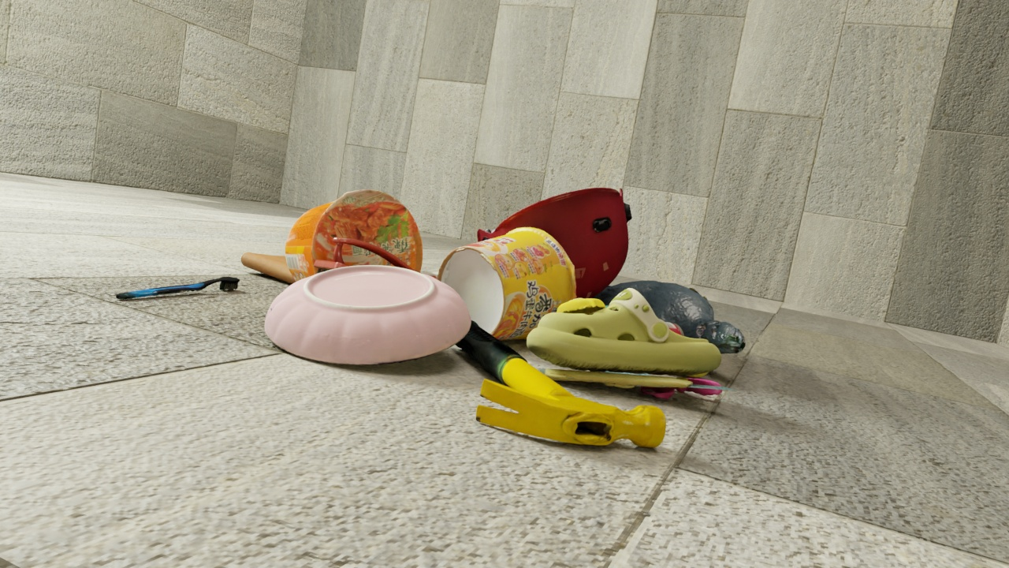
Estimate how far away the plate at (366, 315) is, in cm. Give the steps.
Endpoints: (265, 315), (470, 315)
Physical size ≈ 19.4 cm
Size in the image = 470 - 265 = 205 px
Focal length ≈ 720 px
Depth = focal length * physical size / size in the image = 720 * 19.4 / 205 = 68.1 cm
